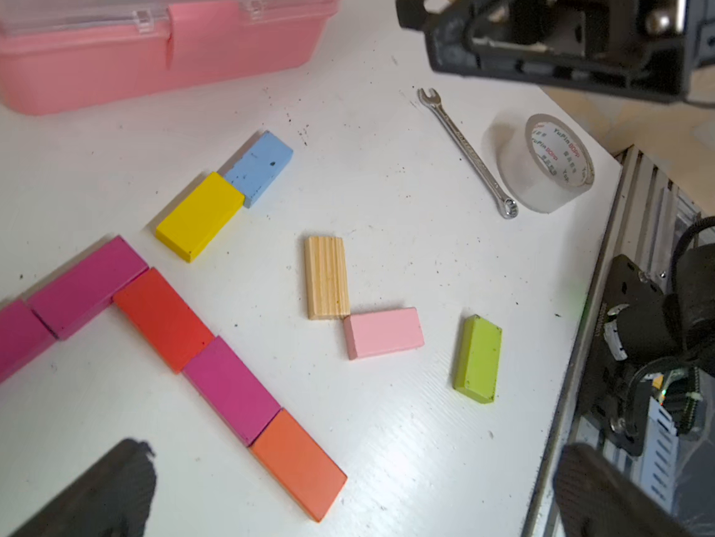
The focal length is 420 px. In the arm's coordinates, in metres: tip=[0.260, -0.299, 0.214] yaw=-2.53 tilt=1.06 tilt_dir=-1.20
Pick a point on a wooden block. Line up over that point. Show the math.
Wooden block: pixel (285, 449)
Going straight down, the gripper lands at: (230, 480)
Offset right in the picture ≈ 0.029 m
Offset up in the picture ≈ 0.015 m
Picture right, in the arm's axes = (cos(yaw), sin(yaw)) = (cos(-2.53), sin(-2.53)) = (-0.819, -0.574)
Picture up, in the arm's axes = (-sin(yaw), cos(yaw)) = (0.574, -0.819)
Move = offset right * picture right + offset up * picture up = 0.029 * (-0.819, -0.574) + 0.015 * (0.574, -0.819) = (-0.015, -0.029) m
Target = tip + move = (0.260, -0.299) + (-0.015, -0.029) = (0.245, -0.328) m
Length of the move = sqrt((-0.015)^2 + (-0.029)^2) = 0.033 m
Lined up before moving (within 0.02 m)? 0.033 >= 0.02, so no
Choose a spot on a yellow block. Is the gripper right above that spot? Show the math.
Yellow block: pixel (210, 206)
Going straight down, the gripper lands at: (230, 480)
Offset right in the picture ≈ -0.041 m
Offset up in the picture ≈ 0.159 m
Picture right, in the arm's axes = (cos(yaw), sin(yaw)) = (cos(-2.53), sin(-2.53)) = (-0.819, -0.574)
Picture up, in the arm's axes = (-sin(yaw), cos(yaw)) = (0.574, -0.819)
Move = offset right * picture right + offset up * picture up = -0.041 * (-0.819, -0.574) + 0.159 * (0.574, -0.819) = (0.125, -0.107) m
Target = tip + move = (0.260, -0.299) + (0.125, -0.107) = (0.385, -0.406) m
Length of the move = sqrt(0.125^2 + (-0.107)^2) = 0.165 m
Lined up (within 0.02 m)? 0.165 >= 0.02, so no
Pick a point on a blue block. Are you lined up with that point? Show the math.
Blue block: pixel (260, 165)
Going straight down, the gripper lands at: (230, 480)
Offset right in the picture ≈ -0.010 m (as if seen from straight overhead; perspective puts the point's pixel right of the landing spot)
Offset up in the picture ≈ 0.201 m
Picture right, in the arm's axes = (cos(yaw), sin(yaw)) = (cos(-2.53), sin(-2.53)) = (-0.819, -0.574)
Picture up, in the arm's axes = (-sin(yaw), cos(yaw)) = (0.574, -0.819)
Move = offset right * picture right + offset up * picture up = -0.010 * (-0.819, -0.574) + 0.201 * (0.574, -0.819) = (0.124, -0.159) m
Target = tip + move = (0.260, -0.299) + (0.124, -0.159) = (0.384, -0.458) m
Length of the move = sqrt(0.124^2 + (-0.159)^2) = 0.202 m
Lined up (within 0.02 m)? 0.202 >= 0.02, so no
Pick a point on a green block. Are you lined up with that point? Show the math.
Green block: pixel (481, 334)
Going straight down, the gripper lands at: (230, 480)
Offset right in the picture ≈ 0.187 m
Offset up in the picture ≈ 0.099 m
Picture right, in the arm's axes = (cos(yaw), sin(yaw)) = (cos(-2.53), sin(-2.53)) = (-0.819, -0.574)
Picture up, in the arm's axes = (-sin(yaw), cos(yaw)) = (0.574, -0.819)
Move = offset right * picture right + offset up * picture up = 0.187 * (-0.819, -0.574) + 0.099 * (0.574, -0.819) = (-0.096, -0.188) m
Target = tip + move = (0.260, -0.299) + (-0.096, -0.188) = (0.164, -0.487) m
Length of the move = sqrt((-0.096)^2 + (-0.188)^2) = 0.211 m
Lined up (within 0.02 m)? 0.211 >= 0.02, so no
